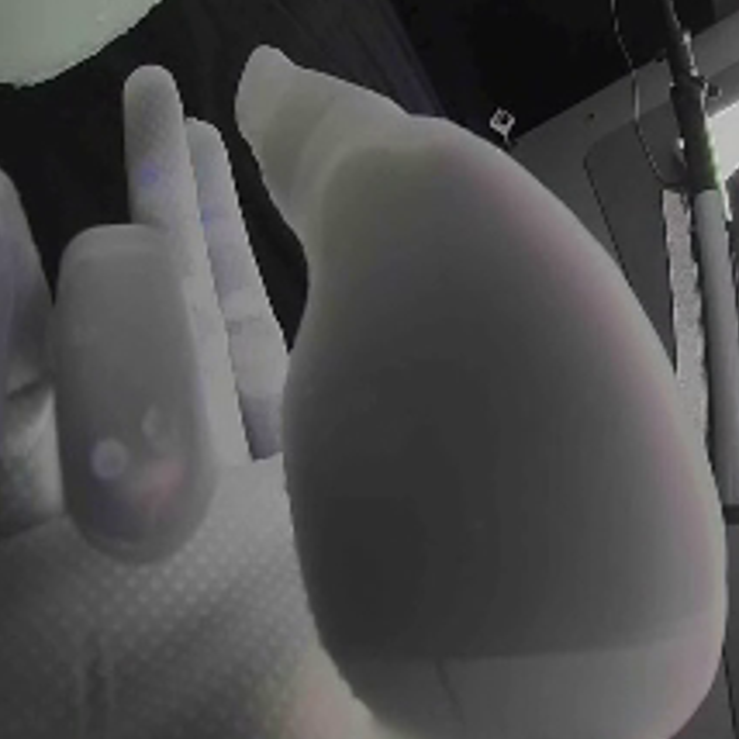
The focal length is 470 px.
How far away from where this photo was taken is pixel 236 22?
1045 mm

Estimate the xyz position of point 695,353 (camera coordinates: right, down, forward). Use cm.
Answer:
(41.1, 0.4, 51.2)

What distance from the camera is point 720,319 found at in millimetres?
506

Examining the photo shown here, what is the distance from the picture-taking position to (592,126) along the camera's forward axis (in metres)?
2.420

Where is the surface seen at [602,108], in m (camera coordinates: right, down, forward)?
(1.447, -1.192, 2.421)

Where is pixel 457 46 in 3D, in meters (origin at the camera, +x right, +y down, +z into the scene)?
(0.582, -1.590, 2.565)

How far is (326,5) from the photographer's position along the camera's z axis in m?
1.587

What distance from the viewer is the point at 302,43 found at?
1.336 m

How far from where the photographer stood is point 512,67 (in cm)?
257.2

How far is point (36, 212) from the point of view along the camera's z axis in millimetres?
532

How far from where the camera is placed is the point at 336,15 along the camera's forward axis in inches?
65.44

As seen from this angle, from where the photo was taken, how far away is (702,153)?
1.776 feet
